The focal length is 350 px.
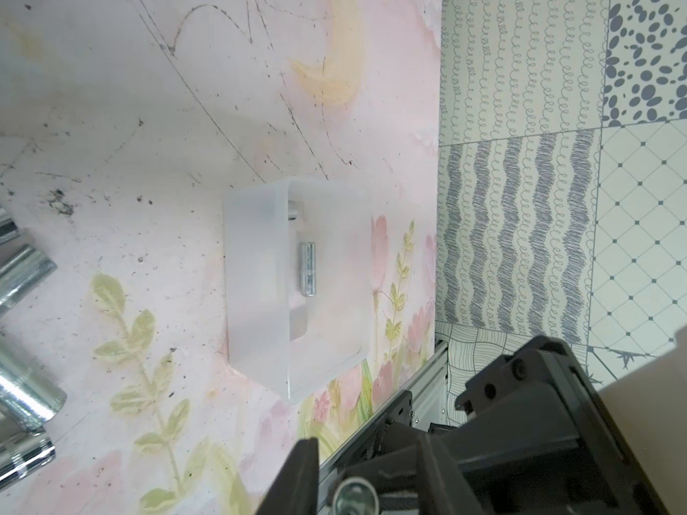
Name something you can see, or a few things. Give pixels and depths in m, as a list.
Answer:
- socket (355, 505): 0.093 m

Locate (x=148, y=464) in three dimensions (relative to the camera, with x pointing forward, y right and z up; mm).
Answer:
(237, -126, -127)

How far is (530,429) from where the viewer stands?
11.0 cm

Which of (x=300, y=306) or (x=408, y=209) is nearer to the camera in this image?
(x=300, y=306)

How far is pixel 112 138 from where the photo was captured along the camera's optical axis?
0.209m

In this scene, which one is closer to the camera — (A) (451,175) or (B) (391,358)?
(B) (391,358)

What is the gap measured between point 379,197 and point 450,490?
1.375ft

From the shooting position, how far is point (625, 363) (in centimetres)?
57.2

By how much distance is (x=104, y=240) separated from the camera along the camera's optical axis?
21.0 cm

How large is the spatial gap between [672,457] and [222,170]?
28.2 cm

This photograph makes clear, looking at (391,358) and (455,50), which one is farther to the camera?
(455,50)

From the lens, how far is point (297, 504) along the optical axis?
0.072 m

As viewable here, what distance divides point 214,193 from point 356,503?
225mm

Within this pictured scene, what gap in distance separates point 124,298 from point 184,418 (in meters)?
0.093

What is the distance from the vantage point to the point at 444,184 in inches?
28.58

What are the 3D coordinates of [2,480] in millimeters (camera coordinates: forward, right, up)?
(167, -153, -94)

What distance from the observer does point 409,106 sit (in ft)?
1.741

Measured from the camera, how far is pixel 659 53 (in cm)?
50.9
